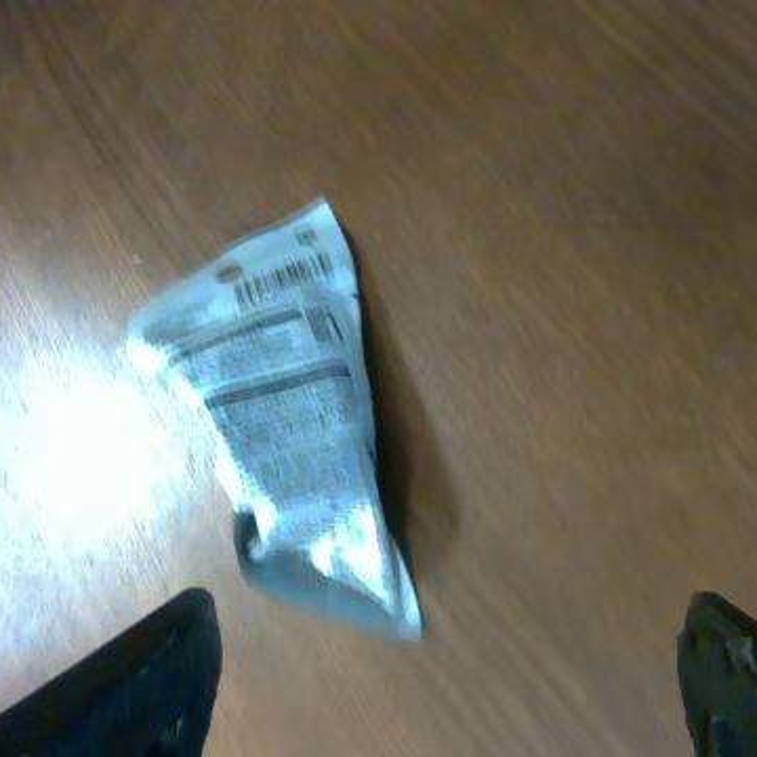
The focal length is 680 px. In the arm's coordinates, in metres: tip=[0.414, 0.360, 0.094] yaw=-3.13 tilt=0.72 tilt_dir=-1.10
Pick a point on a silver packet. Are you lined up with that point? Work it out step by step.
Silver packet: at (287, 411)
Going straight down, the gripper lands at: (581, 574)
Gap right in the image ≈ -0.077 m
Gap up in the image ≈ 0.045 m
Image right, in the arm's axes = (cos(yaw), sin(yaw)) = (cos(-3.13), sin(-3.13)) = (-1.000, -0.012)
Image up, in the arm's axes = (-sin(yaw), cos(yaw)) = (0.012, -1.000)
Move = gap right × image right + gap up × image up = -0.077 × (-1.000, -0.012) + 0.045 × (0.012, -1.000) = (0.078, -0.044) m
Goal = tip + move = (0.414, 0.360) + (0.078, -0.044) = (0.492, 0.316) m
Distance to move = √(0.078² + (-0.044)²) = 0.090 m
Lined up (within 0.02 m)? 0.090 ≥ 0.02, so no
